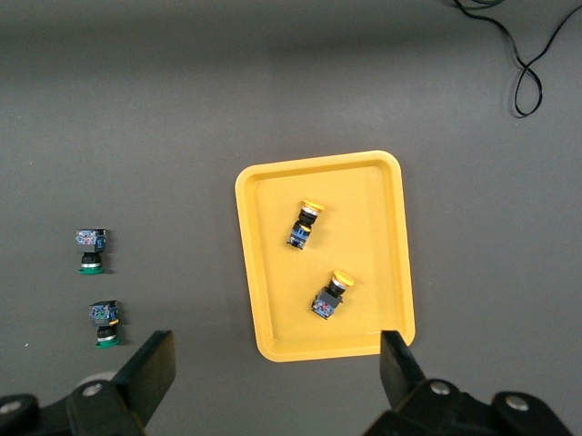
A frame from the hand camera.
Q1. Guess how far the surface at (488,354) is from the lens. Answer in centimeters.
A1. 60.0cm

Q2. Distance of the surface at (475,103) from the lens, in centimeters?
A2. 55.7cm

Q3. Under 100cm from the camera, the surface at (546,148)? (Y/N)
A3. Y

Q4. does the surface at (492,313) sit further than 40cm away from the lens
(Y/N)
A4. Y

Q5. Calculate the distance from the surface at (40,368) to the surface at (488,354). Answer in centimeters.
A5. 82.3cm

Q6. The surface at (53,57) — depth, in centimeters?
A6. 59.9cm

